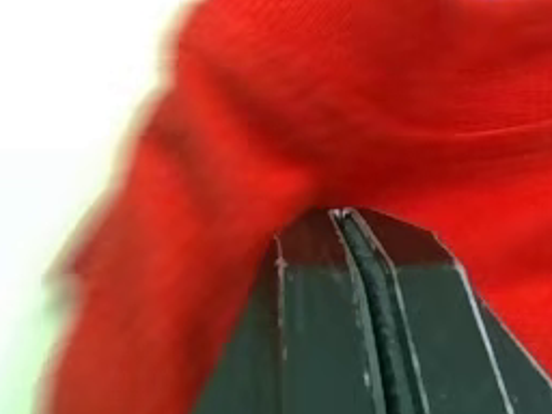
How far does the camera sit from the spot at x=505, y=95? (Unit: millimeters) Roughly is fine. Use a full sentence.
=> The estimated depth of the spot at x=505, y=95 from the camera is 104 millimeters.
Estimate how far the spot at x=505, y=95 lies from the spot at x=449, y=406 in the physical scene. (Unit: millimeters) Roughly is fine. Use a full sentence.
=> In the real scene, the spot at x=449, y=406 and the spot at x=505, y=95 are separated by 52 millimeters, point to point.
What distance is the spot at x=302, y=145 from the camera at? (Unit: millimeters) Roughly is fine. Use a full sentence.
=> Judging by eye, the spot at x=302, y=145 is 89 millimeters from the camera.
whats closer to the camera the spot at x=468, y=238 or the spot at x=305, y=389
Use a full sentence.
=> For the spot at x=468, y=238 versus the spot at x=305, y=389, closer to the camera is the spot at x=305, y=389.
